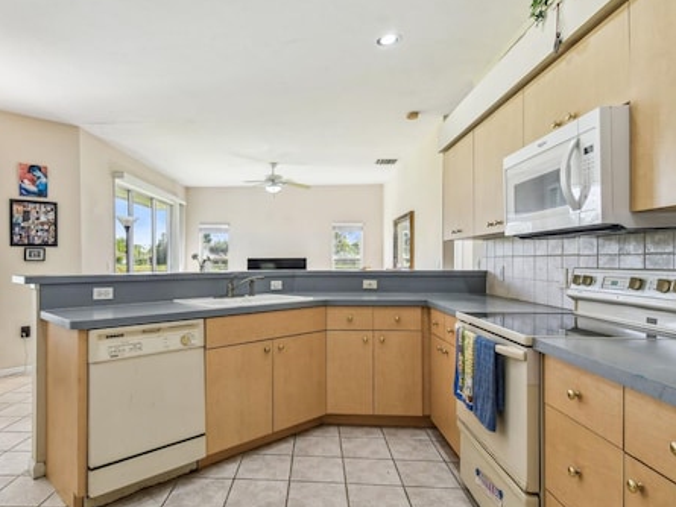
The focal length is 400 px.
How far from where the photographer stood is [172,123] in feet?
13.9

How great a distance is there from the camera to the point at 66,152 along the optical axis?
4142mm

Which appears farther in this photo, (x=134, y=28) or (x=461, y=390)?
(x=134, y=28)

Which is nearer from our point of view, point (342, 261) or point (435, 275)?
point (435, 275)

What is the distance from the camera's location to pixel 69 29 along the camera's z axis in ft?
7.92

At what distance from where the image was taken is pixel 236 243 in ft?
26.2

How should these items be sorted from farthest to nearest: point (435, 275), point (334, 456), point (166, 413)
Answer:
1. point (435, 275)
2. point (334, 456)
3. point (166, 413)

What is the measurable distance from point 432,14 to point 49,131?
3971 mm

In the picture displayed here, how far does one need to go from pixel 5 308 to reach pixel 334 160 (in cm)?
454

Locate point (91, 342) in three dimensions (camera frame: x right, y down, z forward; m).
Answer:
(-1.11, 0.40, 1.65)

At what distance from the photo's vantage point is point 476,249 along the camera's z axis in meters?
3.56

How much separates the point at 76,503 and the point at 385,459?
63.0 inches

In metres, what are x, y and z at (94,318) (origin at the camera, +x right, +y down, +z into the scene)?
(-1.11, 0.29, 1.68)

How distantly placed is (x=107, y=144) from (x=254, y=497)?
4.72 m

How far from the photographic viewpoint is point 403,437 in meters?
2.63

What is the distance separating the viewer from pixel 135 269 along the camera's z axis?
237 inches

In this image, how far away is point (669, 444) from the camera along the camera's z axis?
3.19ft

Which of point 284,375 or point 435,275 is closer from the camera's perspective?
point 284,375

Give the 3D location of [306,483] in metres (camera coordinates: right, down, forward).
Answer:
(-0.17, 1.19, 2.02)

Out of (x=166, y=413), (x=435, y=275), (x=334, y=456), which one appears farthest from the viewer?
(x=435, y=275)

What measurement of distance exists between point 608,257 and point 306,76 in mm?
2462

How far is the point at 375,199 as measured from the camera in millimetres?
8111

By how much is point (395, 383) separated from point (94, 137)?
14.6ft
